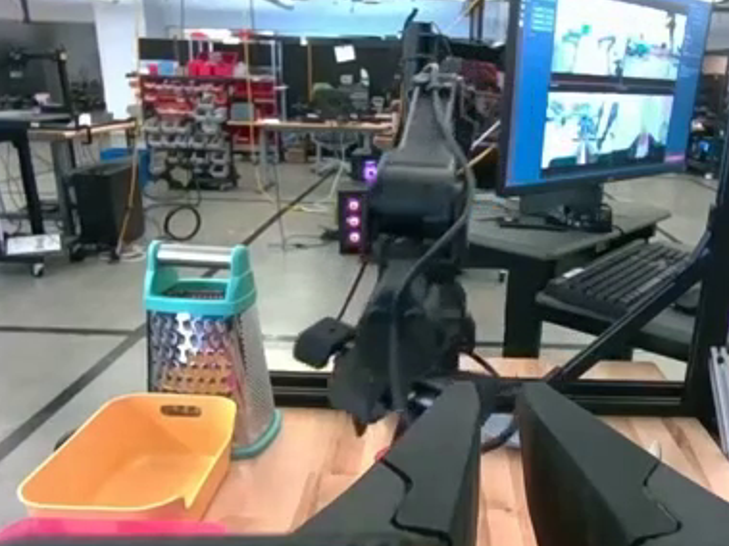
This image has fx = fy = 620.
Input: From where the camera stands, is the spot at pixel (47, 279) or the spot at pixel (653, 243) closer?
Options: the spot at pixel (653, 243) | the spot at pixel (47, 279)
Output: the spot at pixel (653, 243)
Input: Which of these two is further from the camera: the spot at pixel (8, 370), the spot at pixel (468, 439)?
Options: the spot at pixel (8, 370) | the spot at pixel (468, 439)
Output: the spot at pixel (8, 370)
Input: The spot at pixel (249, 125) — depth?
Options: 1.15 m | 4.22 m | 2.20 m
Output: 4.22 m
